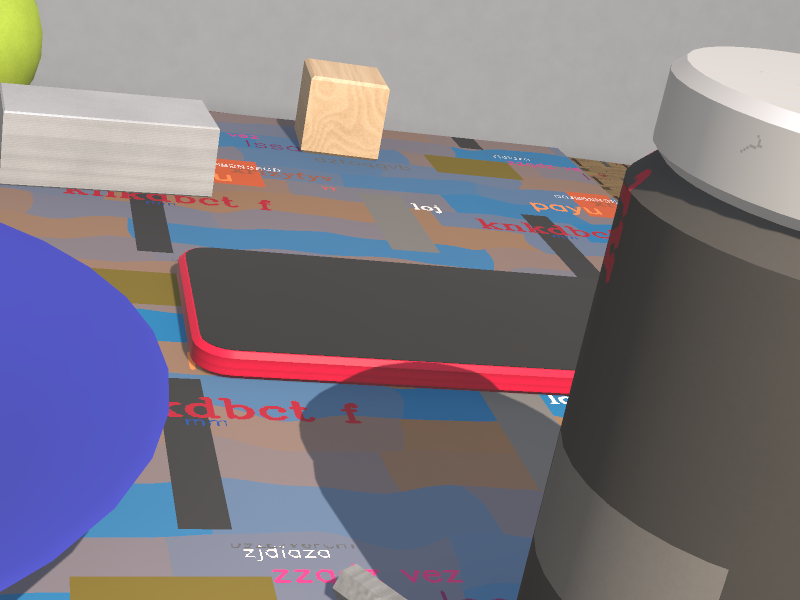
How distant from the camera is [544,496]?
0.220 meters

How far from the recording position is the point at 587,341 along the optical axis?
0.675 feet

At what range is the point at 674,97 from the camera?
18.7 centimetres

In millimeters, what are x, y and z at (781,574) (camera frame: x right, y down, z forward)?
(55, 39, 182)

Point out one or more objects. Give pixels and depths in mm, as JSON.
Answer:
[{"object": "phone", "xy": [381, 322], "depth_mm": 372}]

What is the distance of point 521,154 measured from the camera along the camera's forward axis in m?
0.602

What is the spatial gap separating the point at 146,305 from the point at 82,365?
0.255ft

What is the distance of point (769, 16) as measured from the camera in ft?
13.374

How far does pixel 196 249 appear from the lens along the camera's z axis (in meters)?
0.399

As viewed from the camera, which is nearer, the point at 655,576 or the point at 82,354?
the point at 655,576

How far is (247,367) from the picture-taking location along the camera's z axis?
339 mm

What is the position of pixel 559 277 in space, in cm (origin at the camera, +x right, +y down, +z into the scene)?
(5.4, -0.8, 43.3)

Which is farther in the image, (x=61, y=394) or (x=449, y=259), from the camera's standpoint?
(x=449, y=259)

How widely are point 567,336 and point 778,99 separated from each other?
0.708 ft

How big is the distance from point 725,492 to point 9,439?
6.36 inches

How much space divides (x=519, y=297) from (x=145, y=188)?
145mm

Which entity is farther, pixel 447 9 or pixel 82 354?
pixel 447 9

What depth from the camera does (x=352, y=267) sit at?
1.339ft
